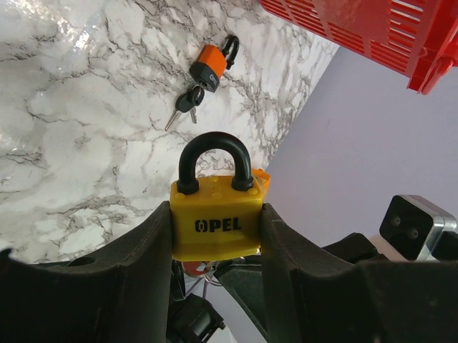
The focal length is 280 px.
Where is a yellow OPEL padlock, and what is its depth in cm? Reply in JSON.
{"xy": [215, 210], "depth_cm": 12.9}
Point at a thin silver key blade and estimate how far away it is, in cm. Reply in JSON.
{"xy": [177, 113], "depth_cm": 35.4}
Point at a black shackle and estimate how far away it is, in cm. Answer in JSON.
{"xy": [209, 141], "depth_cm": 12.4}
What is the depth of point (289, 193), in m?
0.77
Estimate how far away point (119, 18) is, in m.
0.24
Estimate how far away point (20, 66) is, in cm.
19.9
